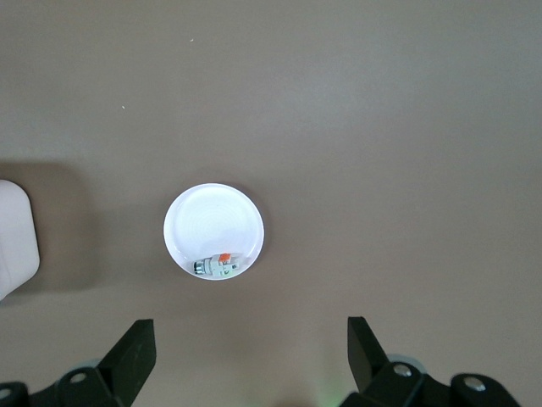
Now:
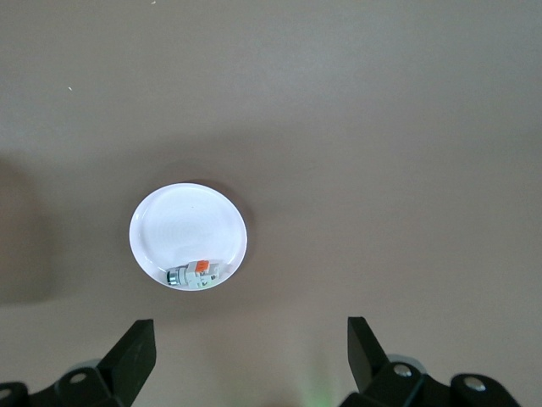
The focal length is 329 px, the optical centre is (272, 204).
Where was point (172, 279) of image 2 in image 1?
[198, 268]
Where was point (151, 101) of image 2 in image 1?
[186, 116]
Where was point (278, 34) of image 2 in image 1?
[290, 61]
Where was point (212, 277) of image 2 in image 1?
[233, 266]
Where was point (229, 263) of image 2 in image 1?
[248, 256]
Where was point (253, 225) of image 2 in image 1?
[270, 223]
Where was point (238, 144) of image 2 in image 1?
[257, 151]
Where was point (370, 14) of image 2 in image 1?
[365, 44]
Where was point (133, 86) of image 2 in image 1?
[173, 104]
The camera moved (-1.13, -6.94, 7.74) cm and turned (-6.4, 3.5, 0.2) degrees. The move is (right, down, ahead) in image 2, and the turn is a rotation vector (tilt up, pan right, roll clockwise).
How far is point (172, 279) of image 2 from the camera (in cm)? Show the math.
Match in image 1: (198, 268)
Lens distortion: small
Corrected for the turn = (198, 268) rotated by (6.4, -3.5, -0.2) degrees = (178, 231)
Disparity in y = 231 − 279 = -48 px
Pixels from centre = 231 − 204 = 27 px
Depth = (focal length × move down − pixels from centre × move ahead) / disparity = (329 × (-6.94) − 27 × 7.74) / (-48) = (-2283.26 − 208.98) / (-48) = -2492.24 / (-48) = 51.9 cm
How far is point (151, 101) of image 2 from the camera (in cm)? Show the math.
Match in image 1: (186, 116)
Lens distortion: small
Corrected for the turn = (186, 116) rotated by (6.4, -3.5, -0.2) degrees = (160, 74)
Disparity in y = 74 − 101 = -27 px
Pixels from centre = 74 − 204 = -130 px
Depth = (focal length × move down − pixels from centre × move ahead) / disparity = (329 × (-6.94) − (-130) × 7.74) / (-27) = (-2283.26 − (-1006.2)) / (-27) = -1277.06 / (-27) = 47.3 cm
